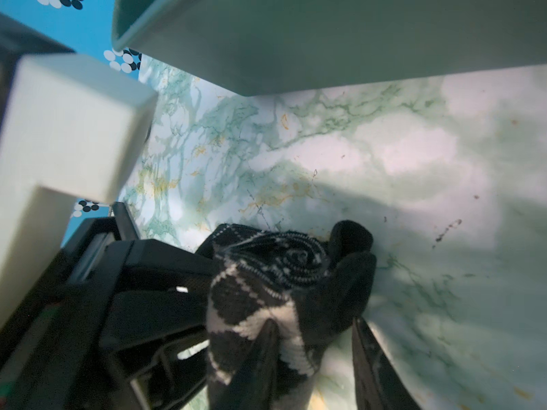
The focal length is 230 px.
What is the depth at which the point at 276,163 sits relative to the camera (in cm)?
16.2

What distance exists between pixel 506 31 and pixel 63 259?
178 mm

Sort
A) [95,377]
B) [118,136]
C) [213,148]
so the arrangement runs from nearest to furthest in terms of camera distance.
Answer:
[118,136], [95,377], [213,148]

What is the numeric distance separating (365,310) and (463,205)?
0.062 metres

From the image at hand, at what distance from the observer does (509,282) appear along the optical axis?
6.6cm

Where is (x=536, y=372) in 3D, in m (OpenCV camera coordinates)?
(0.083, 0.051, 0.060)

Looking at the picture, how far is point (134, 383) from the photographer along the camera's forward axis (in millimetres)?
97

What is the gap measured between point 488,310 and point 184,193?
10.76 inches

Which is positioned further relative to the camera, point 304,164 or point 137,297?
point 304,164

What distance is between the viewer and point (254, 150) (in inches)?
7.19

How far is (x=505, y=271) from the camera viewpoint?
6.7 cm

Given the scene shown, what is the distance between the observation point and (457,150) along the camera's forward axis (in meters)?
0.080

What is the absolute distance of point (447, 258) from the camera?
81 mm

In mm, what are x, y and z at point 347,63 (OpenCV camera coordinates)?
(33, -58, 95)

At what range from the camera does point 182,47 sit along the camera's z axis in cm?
12.0

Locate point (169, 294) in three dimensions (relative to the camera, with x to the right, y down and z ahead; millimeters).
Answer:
(-41, 34, 104)

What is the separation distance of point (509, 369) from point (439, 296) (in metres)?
0.028

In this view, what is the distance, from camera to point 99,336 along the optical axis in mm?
87

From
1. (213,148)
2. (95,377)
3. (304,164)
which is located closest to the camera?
(95,377)

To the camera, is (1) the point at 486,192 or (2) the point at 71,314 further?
(2) the point at 71,314

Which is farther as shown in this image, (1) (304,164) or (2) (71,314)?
(1) (304,164)

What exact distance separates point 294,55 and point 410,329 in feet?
0.402

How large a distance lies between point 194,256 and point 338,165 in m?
0.088
